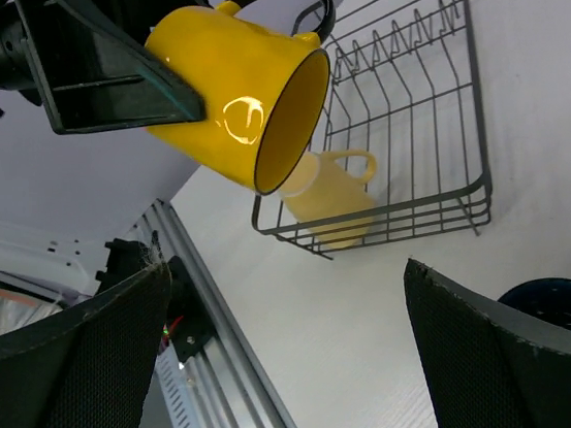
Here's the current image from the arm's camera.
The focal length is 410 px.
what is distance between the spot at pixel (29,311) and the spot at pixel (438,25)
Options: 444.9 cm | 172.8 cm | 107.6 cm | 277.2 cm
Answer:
107.6 cm
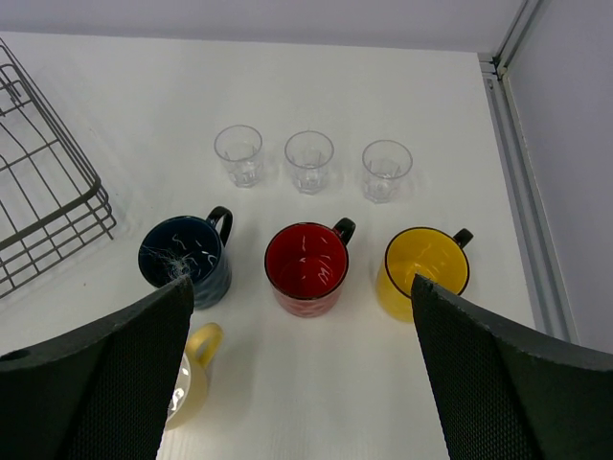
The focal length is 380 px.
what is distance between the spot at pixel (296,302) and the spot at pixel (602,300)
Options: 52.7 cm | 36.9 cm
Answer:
36.9 cm
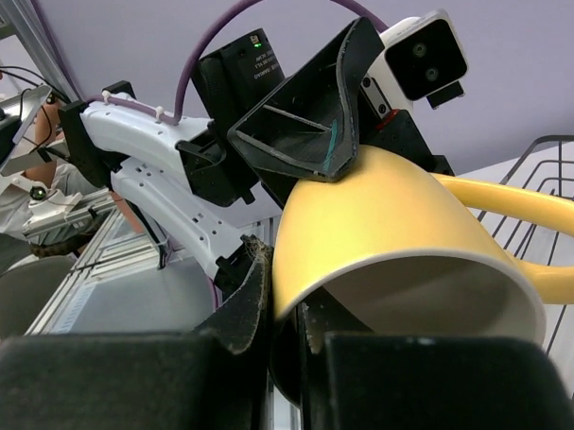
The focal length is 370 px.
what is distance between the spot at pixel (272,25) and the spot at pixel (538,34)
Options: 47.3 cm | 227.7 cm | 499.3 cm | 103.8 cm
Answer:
47.3 cm
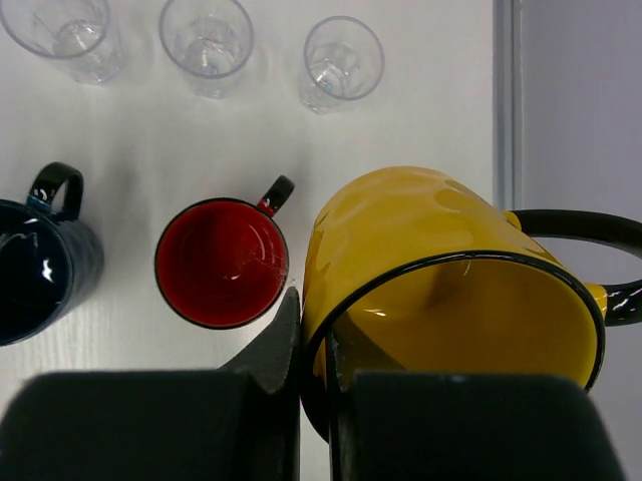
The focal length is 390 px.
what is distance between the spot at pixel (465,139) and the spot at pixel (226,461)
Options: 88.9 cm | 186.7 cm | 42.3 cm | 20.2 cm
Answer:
42.3 cm
